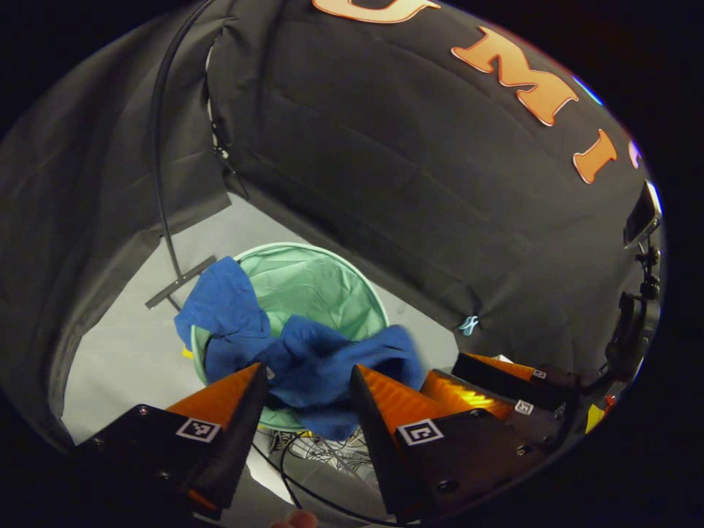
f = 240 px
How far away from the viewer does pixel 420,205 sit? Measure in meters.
0.750m
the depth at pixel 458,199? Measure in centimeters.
69.0cm
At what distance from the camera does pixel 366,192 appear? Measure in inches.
29.8in
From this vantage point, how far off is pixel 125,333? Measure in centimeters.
42.7cm
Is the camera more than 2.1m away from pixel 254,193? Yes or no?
no
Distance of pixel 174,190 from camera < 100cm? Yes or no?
yes
